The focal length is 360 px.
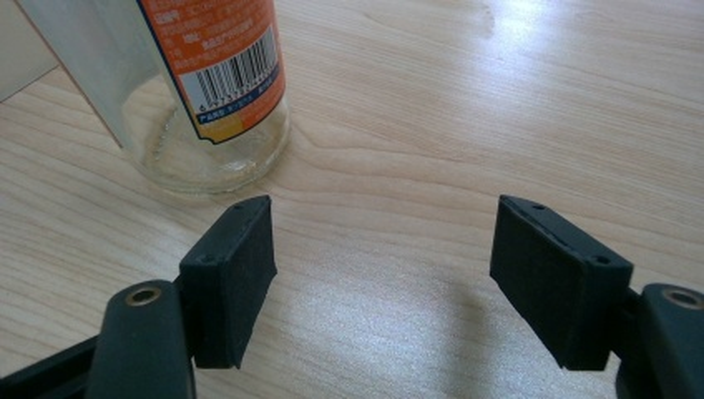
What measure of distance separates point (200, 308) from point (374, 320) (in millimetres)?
58

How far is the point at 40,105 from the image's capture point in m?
0.164

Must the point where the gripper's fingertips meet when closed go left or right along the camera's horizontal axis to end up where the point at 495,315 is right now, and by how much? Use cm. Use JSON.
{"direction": "right", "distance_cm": 3.5}

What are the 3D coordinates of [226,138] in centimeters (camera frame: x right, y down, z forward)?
(-3.8, -1.8, 10.9)

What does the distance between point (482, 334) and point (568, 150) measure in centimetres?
9.2

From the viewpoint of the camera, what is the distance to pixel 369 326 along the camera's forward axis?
0.107 m

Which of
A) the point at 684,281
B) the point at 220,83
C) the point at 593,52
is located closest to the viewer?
the point at 220,83

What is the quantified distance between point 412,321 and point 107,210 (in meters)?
0.115

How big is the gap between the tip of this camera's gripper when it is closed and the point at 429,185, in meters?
0.036

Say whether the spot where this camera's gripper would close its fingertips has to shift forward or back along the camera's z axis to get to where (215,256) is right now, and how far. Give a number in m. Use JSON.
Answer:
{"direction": "back", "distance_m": 0.047}

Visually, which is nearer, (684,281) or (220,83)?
(220,83)

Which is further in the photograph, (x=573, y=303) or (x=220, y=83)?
(x=220, y=83)

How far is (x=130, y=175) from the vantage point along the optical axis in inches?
5.53

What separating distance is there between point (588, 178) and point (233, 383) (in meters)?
0.146

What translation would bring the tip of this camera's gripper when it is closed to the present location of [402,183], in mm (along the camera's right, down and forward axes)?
(11, -12, 27)

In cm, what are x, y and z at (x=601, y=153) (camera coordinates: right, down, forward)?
(10.5, -1.9, 15.0)

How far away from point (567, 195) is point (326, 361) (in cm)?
10.7

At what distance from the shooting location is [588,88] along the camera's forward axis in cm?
17.5

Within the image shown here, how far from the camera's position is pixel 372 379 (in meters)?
0.099

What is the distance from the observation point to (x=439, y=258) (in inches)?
4.75

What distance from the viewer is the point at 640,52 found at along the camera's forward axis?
19.5 cm

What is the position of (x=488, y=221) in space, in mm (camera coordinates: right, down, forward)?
(49, 8, 129)

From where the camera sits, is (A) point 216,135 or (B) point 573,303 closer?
(B) point 573,303

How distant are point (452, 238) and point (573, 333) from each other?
60 mm

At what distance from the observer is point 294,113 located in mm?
162

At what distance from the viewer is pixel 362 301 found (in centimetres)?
11.1

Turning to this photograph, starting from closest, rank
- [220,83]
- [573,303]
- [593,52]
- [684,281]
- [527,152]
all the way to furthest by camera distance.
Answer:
[573,303] < [220,83] < [684,281] < [527,152] < [593,52]
